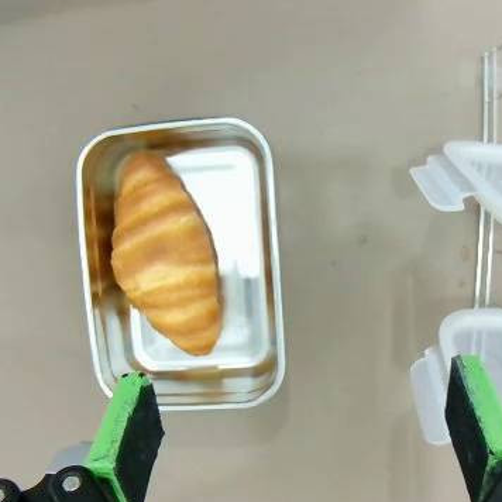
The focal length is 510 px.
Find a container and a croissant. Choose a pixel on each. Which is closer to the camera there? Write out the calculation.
Container: pixel (219, 157), depth ≈ 36.3 cm
Croissant: pixel (162, 248), depth ≈ 32.3 cm
Depths: 32.3 < 36.3
Closer to the camera: croissant
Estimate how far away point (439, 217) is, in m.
0.367
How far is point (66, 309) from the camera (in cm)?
37.5
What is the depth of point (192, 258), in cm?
33.1
